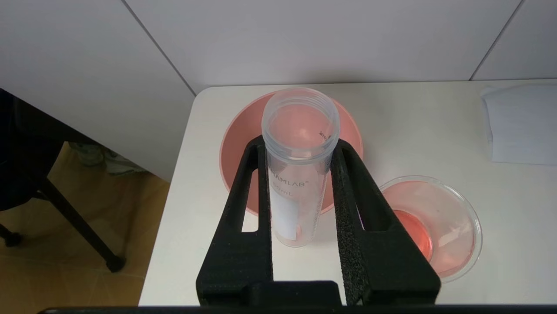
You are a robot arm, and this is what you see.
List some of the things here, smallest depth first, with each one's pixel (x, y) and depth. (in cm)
- clear plastic cup: [445, 227], 25.5 cm
- white paper: [521, 121], 32.2 cm
- pink bowl: [246, 125], 33.5 cm
- black chair: [26, 160], 79.9 cm
- shoe: [116, 165], 126.4 cm
- shoe: [89, 155], 127.9 cm

